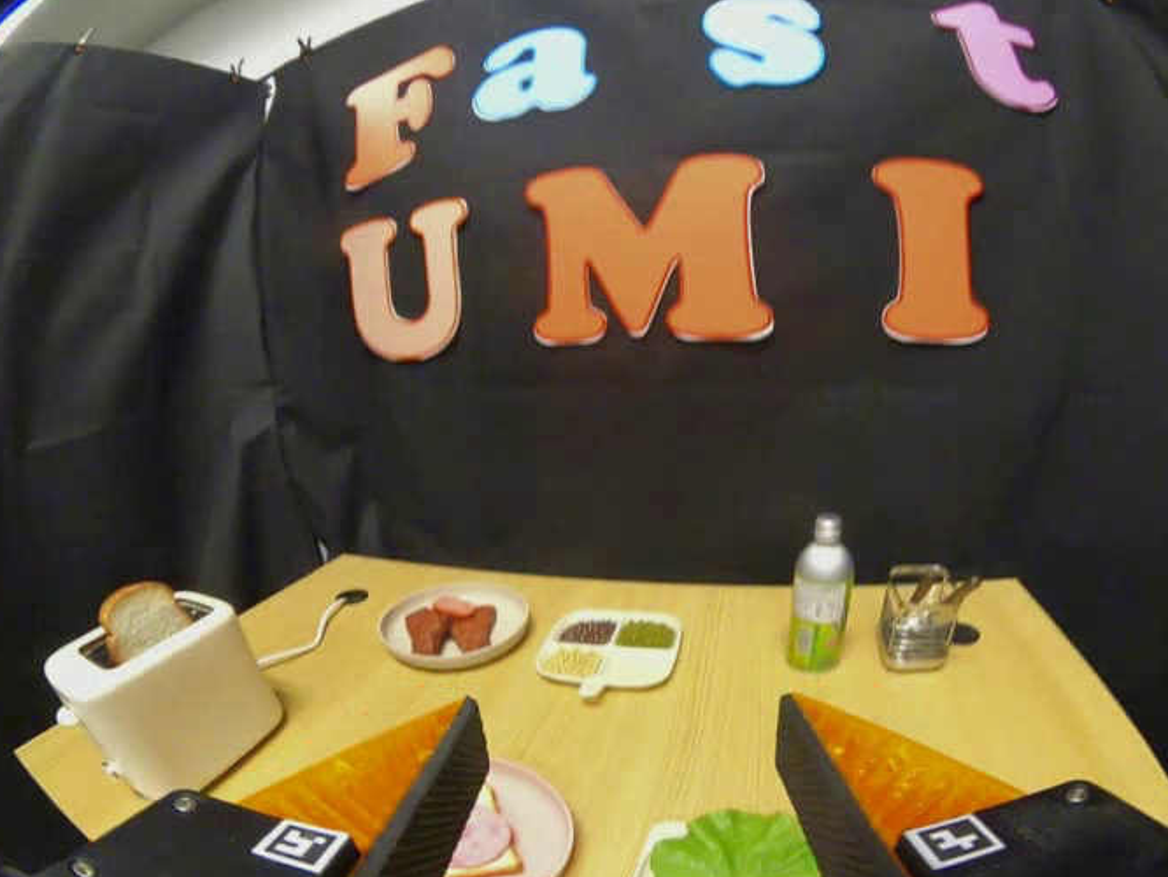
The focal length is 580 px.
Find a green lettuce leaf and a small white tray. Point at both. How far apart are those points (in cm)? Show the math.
Green lettuce leaf: at (733, 867), depth ≈ 30.5 cm
Small white tray: at (632, 665), depth ≈ 60.1 cm
Offset across the image ≈ 10.1 cm
Depth offset = 60.1 - 30.5 = 29.6 cm
Straight-line distance = √(offset across the image² + depth offset²) = √(10.1² + 29.6²) = 31.3 cm
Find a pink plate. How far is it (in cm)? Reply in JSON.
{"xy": [555, 832], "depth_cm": 34.1}
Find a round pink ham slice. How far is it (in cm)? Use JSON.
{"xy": [484, 841], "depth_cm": 32.4}
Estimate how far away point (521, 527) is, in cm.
102.5
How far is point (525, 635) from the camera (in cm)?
70.1
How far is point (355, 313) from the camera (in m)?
1.02
